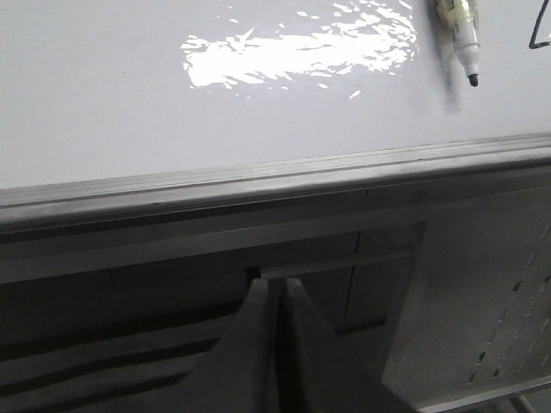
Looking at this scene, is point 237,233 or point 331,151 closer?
point 331,151

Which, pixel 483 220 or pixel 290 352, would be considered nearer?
pixel 290 352

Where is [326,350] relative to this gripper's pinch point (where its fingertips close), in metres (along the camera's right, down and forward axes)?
(0.010, -0.003, -0.038)

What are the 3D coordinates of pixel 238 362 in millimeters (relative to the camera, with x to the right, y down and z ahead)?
(-6, 30, 73)

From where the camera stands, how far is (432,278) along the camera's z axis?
410 millimetres

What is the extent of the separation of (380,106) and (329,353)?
8.62 inches

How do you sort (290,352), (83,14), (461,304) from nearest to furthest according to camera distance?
(290,352)
(83,14)
(461,304)

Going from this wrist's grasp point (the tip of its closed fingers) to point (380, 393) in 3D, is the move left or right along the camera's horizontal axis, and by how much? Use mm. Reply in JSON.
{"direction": "right", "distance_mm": 17}

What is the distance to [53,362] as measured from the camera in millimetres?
332

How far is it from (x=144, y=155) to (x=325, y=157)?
0.11 m

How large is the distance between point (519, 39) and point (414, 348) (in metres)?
0.34

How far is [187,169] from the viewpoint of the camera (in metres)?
0.24

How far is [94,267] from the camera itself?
27.9 cm

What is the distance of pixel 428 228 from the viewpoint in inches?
14.18

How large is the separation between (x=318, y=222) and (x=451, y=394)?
17.11 inches

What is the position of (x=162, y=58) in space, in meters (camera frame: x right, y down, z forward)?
(-0.067, -0.077, 0.250)

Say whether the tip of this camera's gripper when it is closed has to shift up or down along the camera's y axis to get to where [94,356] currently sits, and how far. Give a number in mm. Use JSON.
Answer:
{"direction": "down", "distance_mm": 100}

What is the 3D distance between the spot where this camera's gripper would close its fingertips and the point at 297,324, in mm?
30

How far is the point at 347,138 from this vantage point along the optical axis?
0.865ft

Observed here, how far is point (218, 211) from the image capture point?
0.818ft

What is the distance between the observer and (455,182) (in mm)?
287

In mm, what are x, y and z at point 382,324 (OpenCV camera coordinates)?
(110, 140, 442)

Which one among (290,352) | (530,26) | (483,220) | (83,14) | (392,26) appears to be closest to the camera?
(290,352)

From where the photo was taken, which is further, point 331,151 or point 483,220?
point 483,220

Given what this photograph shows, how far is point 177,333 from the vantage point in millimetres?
353

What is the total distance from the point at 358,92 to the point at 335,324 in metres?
0.25

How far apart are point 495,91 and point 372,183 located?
0.371 feet
